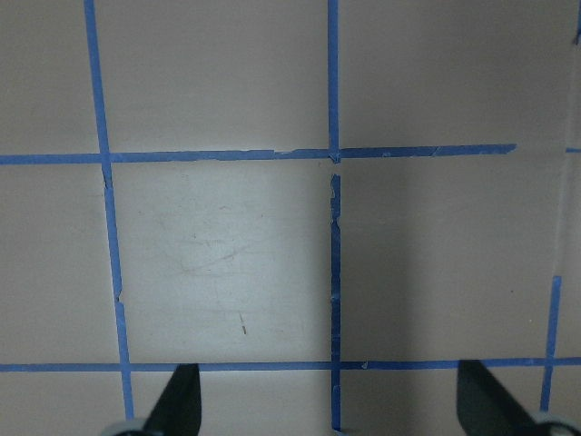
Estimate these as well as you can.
(1) What's the camera's distance to the surface at <209, 250>? Give it in inches. Round it. Just the number.
Solution: 18
(2) The surface at <79, 13> from the surface at <299, 104>, distance? Give it in inches. Round it. Just the number.
Solution: 9
(3) What's the camera's distance to the surface at <54, 151>? Give it in inches. Round it. Just the number.
Solution: 17
(4) What is the true 3D distance from the surface at <173, 154> to the surface at <209, 250>? Give it in inches. Round it. Just the number.
Solution: 4
